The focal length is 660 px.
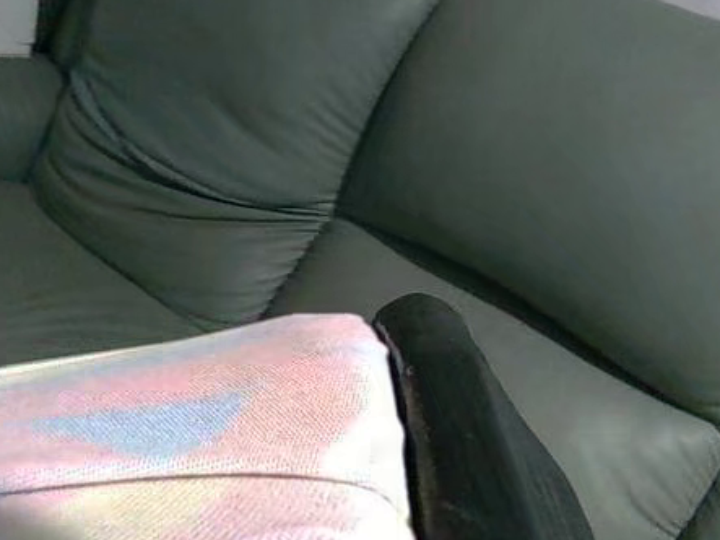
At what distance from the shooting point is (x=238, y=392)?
7.3 centimetres

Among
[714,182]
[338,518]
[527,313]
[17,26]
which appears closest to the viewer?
[338,518]

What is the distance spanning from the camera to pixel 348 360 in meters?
0.076

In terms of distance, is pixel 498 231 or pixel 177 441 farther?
pixel 498 231

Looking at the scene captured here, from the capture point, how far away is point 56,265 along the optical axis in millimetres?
836

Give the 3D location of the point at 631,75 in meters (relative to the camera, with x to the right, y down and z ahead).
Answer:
(0.260, -0.186, 0.646)

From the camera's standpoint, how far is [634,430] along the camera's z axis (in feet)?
2.171

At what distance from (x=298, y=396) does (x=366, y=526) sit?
0.016m

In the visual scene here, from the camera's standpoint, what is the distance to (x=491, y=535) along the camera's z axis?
0.207 ft

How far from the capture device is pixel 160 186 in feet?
2.813

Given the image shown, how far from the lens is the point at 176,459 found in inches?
2.61

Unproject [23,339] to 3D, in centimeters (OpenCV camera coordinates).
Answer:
(-38.1, 7.9, 71.3)

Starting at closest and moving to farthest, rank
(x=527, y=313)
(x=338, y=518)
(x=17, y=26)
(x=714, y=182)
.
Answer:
1. (x=338, y=518)
2. (x=714, y=182)
3. (x=527, y=313)
4. (x=17, y=26)

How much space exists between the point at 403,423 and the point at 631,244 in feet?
2.059

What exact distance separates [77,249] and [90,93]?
8.78 inches

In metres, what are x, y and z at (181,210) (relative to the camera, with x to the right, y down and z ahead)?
(-0.238, -0.077, 0.853)

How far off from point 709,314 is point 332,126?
1.506 feet

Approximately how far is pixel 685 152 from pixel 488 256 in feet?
0.698

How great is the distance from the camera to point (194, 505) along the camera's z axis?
0.062 m

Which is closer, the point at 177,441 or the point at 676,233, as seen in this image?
the point at 177,441

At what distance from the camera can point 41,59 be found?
3.389 feet

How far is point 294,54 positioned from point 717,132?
45.7 centimetres

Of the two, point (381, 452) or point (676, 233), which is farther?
point (676, 233)
